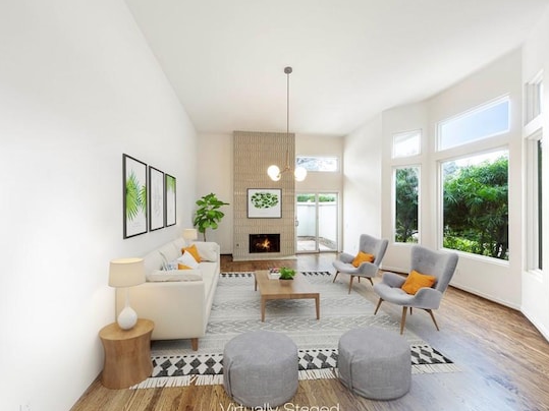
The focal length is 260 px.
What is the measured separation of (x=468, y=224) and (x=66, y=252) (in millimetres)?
5679

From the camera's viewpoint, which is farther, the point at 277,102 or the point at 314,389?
the point at 277,102

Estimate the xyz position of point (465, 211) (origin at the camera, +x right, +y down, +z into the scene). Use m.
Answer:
(3.35, 0.10, 4.76)

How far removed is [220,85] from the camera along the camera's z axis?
14.7ft

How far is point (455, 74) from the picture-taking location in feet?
14.4

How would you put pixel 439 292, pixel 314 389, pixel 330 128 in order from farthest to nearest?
1. pixel 330 128
2. pixel 439 292
3. pixel 314 389

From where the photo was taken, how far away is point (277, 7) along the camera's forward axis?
2.73m

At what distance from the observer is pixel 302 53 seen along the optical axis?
3570mm

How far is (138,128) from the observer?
9.90ft

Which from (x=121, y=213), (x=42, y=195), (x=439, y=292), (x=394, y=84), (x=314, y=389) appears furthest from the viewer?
(x=394, y=84)

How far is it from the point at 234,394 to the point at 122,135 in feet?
8.58

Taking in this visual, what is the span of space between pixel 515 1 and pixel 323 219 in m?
6.02

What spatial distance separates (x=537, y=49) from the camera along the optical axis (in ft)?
10.9

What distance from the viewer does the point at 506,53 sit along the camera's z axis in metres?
3.88

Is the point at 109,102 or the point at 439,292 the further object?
the point at 439,292

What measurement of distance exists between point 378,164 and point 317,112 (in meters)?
1.86

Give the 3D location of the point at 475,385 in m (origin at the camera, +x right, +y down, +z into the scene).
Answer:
(1.65, 1.49, 2.24)

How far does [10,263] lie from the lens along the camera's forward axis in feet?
4.20

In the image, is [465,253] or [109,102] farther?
[465,253]

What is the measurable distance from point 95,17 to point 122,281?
222 centimetres

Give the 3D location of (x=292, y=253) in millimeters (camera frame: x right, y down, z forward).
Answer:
(499, 1413, 7548)

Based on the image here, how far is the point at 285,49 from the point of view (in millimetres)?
3462

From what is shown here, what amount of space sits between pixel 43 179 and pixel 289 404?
2304 mm
